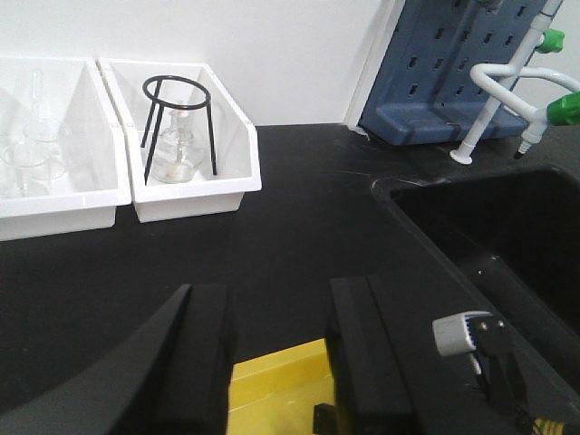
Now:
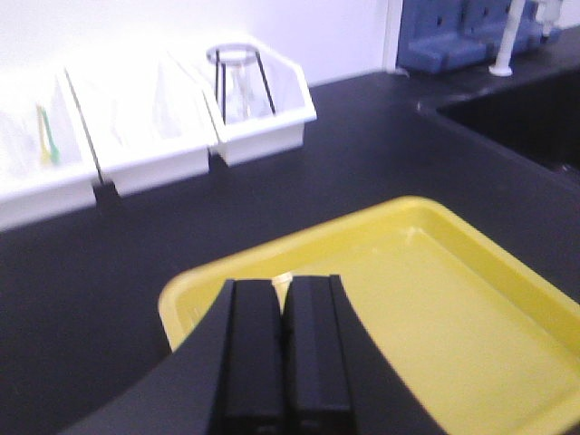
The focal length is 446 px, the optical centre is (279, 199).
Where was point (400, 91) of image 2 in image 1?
[357, 157]
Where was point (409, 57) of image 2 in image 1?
[373, 122]
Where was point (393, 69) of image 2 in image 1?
[355, 126]
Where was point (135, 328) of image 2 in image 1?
out of view
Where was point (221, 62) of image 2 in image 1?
[159, 100]
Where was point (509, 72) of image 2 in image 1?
[469, 161]
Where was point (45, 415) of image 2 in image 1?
out of view
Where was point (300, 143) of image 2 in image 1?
[235, 208]
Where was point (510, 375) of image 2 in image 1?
out of view
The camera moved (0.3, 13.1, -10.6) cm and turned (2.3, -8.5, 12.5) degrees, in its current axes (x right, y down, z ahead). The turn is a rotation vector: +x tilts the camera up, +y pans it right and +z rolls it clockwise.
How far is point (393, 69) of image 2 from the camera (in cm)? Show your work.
In image 1: (355, 126)
Lens distortion: small
Corrected for the turn = (355, 126) rotated by (-2.3, 8.5, -12.5) degrees = (408, 120)
Disparity in y = 120 − 69 = 51 px
Pixels from centre = 120 − 199 = -79 px
Depth = (focal length × move down − pixels from centre × move ahead) / disparity = (446 × 13.1 − (-79) × (-10.6)) / 51 = (5842.6 − 837.4) / 51 = 5005.2 / 51 = 98.1 cm
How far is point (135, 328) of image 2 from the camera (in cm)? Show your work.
In image 1: out of view, so can't triangulate
Depth by eye ≈ 42.7 cm
